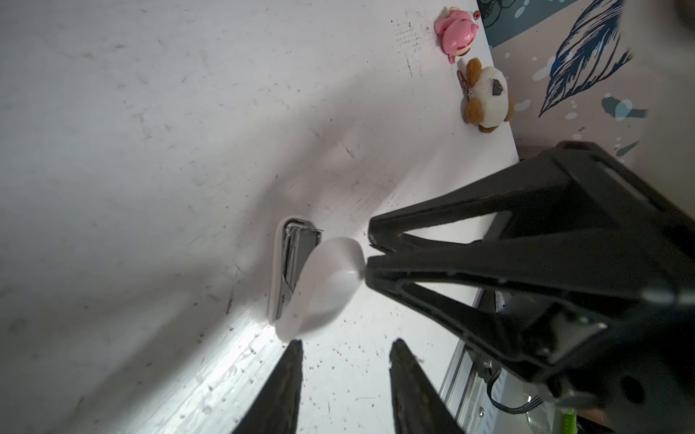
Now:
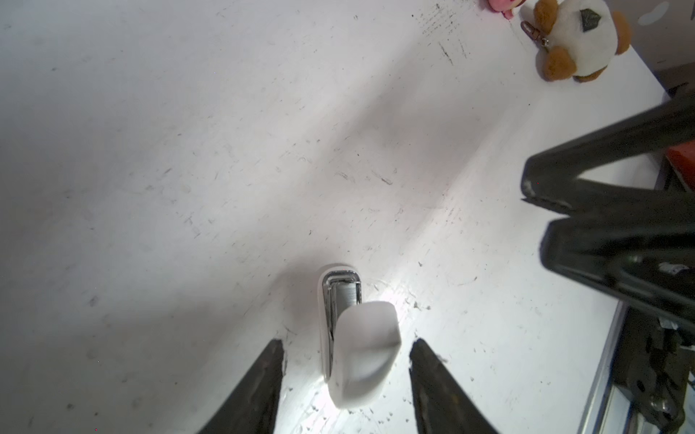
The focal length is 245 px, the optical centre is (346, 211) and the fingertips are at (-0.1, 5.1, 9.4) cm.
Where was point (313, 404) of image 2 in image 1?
[251, 347]
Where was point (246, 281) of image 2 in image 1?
[200, 206]
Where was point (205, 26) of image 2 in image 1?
out of view
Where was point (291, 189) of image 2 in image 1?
[265, 127]
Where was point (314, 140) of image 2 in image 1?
[294, 88]
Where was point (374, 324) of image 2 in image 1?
[346, 258]
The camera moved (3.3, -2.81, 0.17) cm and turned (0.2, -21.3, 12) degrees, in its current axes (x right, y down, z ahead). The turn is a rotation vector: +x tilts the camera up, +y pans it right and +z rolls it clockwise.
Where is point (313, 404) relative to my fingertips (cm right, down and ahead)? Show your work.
Match in image 1: (251, 347)
Lens distortion: small
Without the rotation = (251, 347) rotated by (-0.2, 21.3, -12) degrees = (374, 348)
Shift in x = 374 − 313 = 61 px
Pixels from centre = 374 − 346 = 28 px
Depth = (focal length × move right − pixels from centre × move ahead) / shift = (245 × 3.3 − 28 × 0.17) / 61 = (808.5 − 4.76) / 61 = 803.74 / 61 = 13.2 cm
Right of the camera ≈ -1.8 cm
Down from the camera ≈ 9.8 cm
Offset = (right, down, depth) − fingertips = (-1.8, 9.8, 13.2) − (-0.1, 5.1, 9.4) = (-1.7, 4.7, 3.8) cm
Between the fingers? no
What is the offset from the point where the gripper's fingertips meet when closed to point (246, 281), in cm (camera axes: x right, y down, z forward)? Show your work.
Match in image 1: (200, 206)
Lens distortion: small
Without the rotation = (200, 206) rotated by (-0.2, 21.3, -12) degrees = (306, 225)
Shift in x = 306 − 246 = 60 px
Pixels from centre = 306 − 346 = -40 px
Depth = (focal length × move right − pixels from centre × move ahead) / shift = (245 × 3.3 − (-40) × 0.17) / 60 = (808.5 − (-6.8)) / 60 = 815.3 / 60 = 13.6 cm
Right of the camera ≈ -5.5 cm
Down from the camera ≈ 3.6 cm
Offset = (right, down, depth) − fingertips = (-5.5, 3.6, 13.6) − (-0.1, 5.1, 9.4) = (-5.4, -1.5, 4.2) cm
Between the fingers? no
